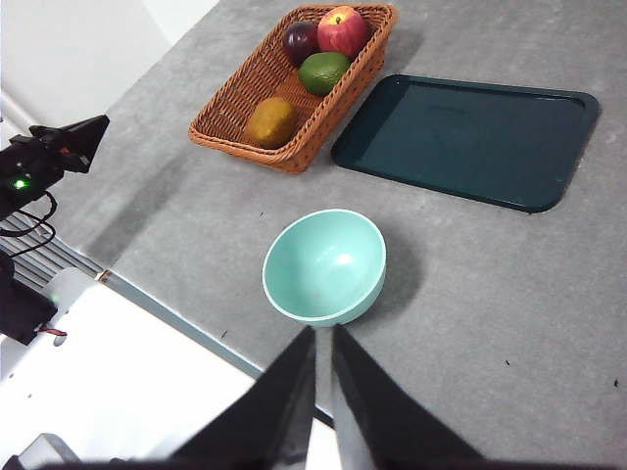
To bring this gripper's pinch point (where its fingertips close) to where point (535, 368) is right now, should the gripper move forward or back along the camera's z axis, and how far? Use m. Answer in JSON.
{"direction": "forward", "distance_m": 0.225}

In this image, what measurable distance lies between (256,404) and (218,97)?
59.3 centimetres

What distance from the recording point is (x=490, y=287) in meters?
0.397

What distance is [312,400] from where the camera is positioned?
0.108 metres

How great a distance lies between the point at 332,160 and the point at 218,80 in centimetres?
32.7

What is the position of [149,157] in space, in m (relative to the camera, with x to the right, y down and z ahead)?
(-0.272, -0.121, 0.701)

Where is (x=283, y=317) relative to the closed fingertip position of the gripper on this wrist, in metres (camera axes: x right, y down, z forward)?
(-0.040, 0.057, 0.331)

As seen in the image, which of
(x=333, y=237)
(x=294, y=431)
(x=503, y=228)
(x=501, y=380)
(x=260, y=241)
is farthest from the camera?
(x=260, y=241)

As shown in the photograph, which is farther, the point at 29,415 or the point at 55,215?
the point at 55,215

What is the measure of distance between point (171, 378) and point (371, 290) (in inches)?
9.17

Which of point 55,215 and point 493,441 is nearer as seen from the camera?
point 493,441

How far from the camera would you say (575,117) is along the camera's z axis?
46.5 cm

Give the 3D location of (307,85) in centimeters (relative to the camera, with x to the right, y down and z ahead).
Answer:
(-1.9, -20.2, 60.1)

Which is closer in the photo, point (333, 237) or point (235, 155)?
point (333, 237)

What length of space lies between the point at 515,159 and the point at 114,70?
1.411 meters

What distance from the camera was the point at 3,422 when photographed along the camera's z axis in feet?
1.622

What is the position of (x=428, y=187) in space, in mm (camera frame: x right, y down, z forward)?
(117, -50, 480)

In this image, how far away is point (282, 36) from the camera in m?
0.668

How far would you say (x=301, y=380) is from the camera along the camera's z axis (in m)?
0.091

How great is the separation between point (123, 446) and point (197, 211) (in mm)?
287

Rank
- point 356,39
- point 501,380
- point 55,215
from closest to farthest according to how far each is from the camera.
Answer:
point 501,380 < point 356,39 < point 55,215

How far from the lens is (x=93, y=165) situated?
744 mm

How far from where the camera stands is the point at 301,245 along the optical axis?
46.5 cm

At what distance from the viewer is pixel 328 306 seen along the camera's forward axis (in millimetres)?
437

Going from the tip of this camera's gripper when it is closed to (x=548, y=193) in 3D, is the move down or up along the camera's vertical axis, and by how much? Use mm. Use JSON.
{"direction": "up", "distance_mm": 68}

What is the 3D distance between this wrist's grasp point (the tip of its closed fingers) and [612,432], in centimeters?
29.6

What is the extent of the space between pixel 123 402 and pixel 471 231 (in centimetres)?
39.4
